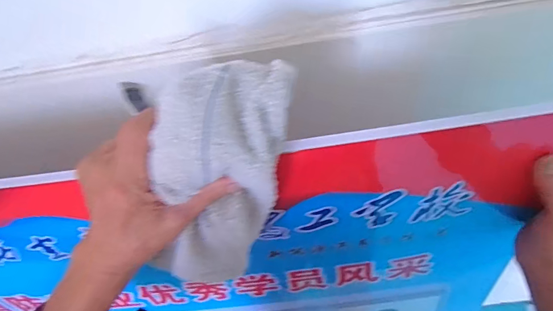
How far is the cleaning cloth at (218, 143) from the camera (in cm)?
28.0
